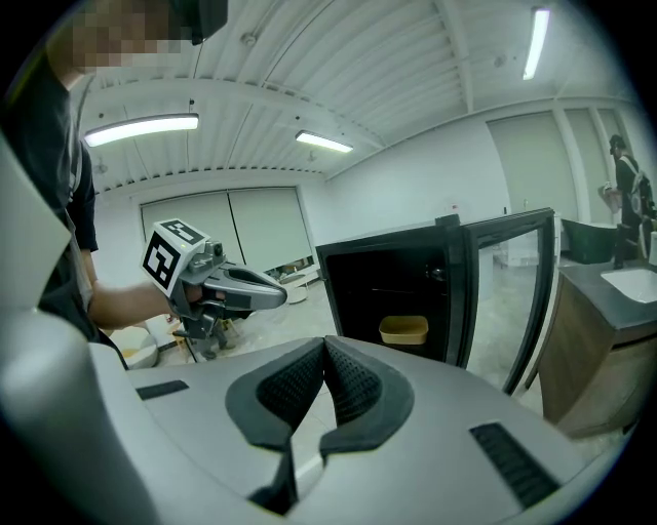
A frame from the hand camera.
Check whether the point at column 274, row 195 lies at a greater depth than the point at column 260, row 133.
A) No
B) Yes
B) Yes
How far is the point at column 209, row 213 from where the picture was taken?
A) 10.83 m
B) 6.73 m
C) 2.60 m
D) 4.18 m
C) 2.60 m
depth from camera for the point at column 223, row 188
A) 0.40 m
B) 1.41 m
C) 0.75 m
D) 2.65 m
D) 2.65 m
